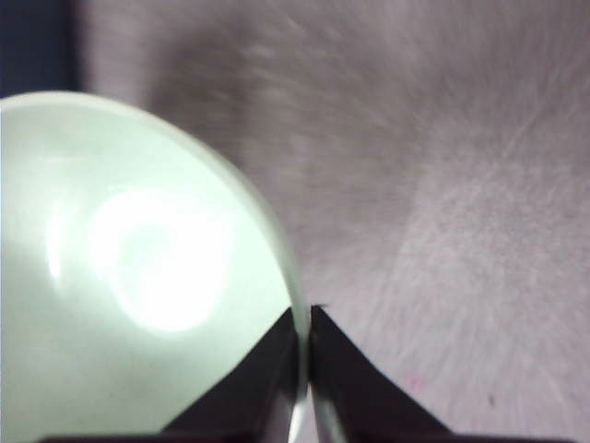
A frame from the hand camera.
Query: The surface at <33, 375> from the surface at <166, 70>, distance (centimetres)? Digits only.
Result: 14.0
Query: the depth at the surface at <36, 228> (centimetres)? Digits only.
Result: 15.0
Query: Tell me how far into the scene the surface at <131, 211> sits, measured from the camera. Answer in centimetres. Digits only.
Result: 15.8
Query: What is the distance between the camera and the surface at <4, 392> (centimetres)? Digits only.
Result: 14.2
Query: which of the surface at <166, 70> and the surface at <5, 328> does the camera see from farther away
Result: surface at <166, 70>
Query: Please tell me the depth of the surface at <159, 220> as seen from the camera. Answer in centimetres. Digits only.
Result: 15.8
